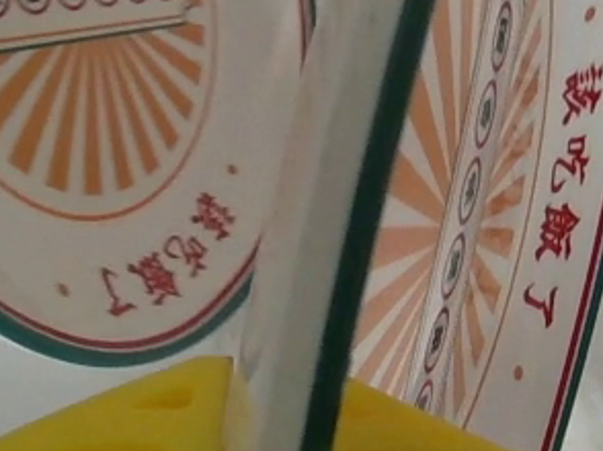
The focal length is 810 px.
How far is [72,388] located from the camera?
218mm

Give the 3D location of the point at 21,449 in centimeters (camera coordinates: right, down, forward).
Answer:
(-2.5, 2.0, 7.1)

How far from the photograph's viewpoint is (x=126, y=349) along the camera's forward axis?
204mm

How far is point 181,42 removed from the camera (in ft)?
0.840

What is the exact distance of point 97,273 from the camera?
21.0 centimetres

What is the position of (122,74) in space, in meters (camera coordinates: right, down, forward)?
(-0.053, -0.044, 0.229)

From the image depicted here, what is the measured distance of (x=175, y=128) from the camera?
0.828 ft

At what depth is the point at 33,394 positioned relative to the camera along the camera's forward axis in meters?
0.206

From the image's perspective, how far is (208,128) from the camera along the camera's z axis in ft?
0.880

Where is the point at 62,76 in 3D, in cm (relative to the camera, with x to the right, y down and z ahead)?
(-6.4, -4.0, 20.8)

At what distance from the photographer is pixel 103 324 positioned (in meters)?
0.202

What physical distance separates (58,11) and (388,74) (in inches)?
6.85

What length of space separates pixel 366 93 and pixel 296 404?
2.1 centimetres

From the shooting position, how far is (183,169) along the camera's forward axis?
10.04 inches

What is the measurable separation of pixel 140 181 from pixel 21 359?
0.208 feet
